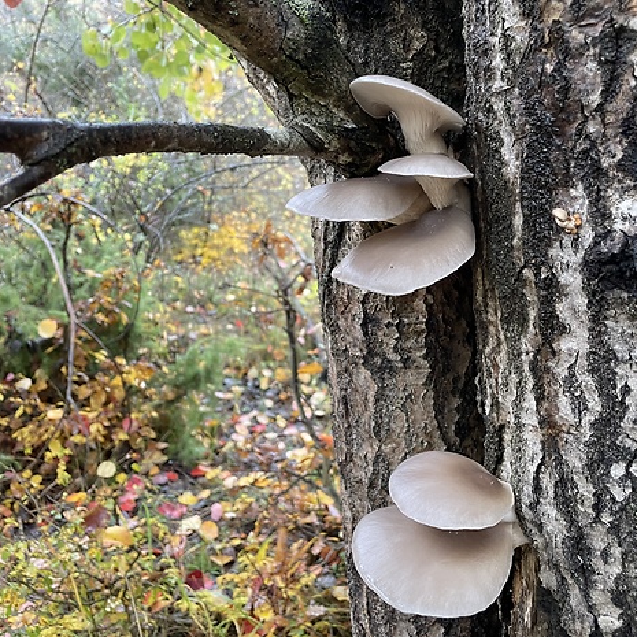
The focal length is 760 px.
Query: I'm curious how wide the mushroom cluster seen at 402,196 is. (in cm) A rough figure will do. Spell it out.
Result: Ten centimetres.
Query: Distance of the white mushroom cap seen at 432,565 from the lens (cm)? A rough figure will do. Spell it out.
Result: Forty-four centimetres.
Query: How far does the oyster mushroom seen at 407,111 extend at its longest (cm)? A rough figure will do. Spell it out.
Result: Seven centimetres.
Query: how long the white mushroom cap seen at 432,565 in real life
(in cm) A rough figure will do. Spell it out.
Result: Nine centimetres.
Query: Tell me the distance between the mushroom cluster seen at 402,196 and the oyster mushroom seen at 407,111. (in cm) A rough figure will do. Spell it out.
Result: Five centimetres.
